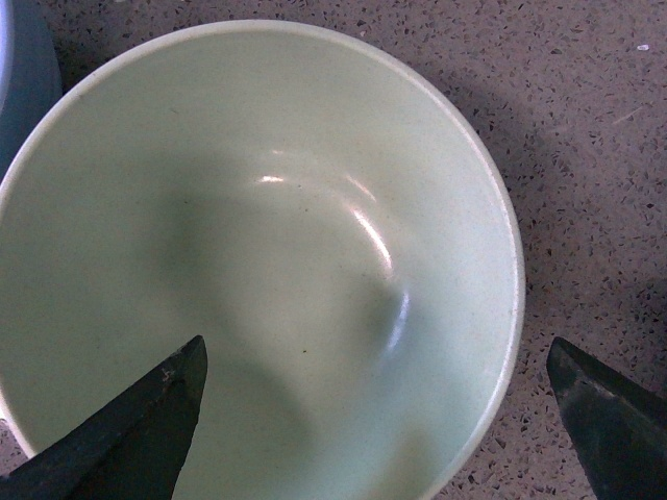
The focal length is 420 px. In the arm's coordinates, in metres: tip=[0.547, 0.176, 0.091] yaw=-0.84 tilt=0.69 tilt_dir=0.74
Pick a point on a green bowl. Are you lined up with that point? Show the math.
Green bowl: pixel (261, 259)
Where the gripper would land if it went straight down: (355, 339)
Error right in the picture ≈ -0.036 m
Error up in the picture ≈ 0.029 m
Picture right, in the arm's axes = (cos(yaw), sin(yaw)) = (cos(-0.84), sin(-0.84)) = (0.667, -0.745)
Picture up, in the arm's axes = (-sin(yaw), cos(yaw)) = (0.745, 0.667)
Move = error right * picture right + error up * picture up = -0.036 * (0.667, -0.745) + 0.029 * (0.745, 0.667) = (-0.002, 0.046) m
New position = tip + move = (0.547, 0.176) + (-0.002, 0.046) = (0.545, 0.222) m
Length of the move = sqrt((-0.002)^2 + 0.046^2) = 0.046 m
Lined up (within 0.02 m)? 0.046 >= 0.02, so no
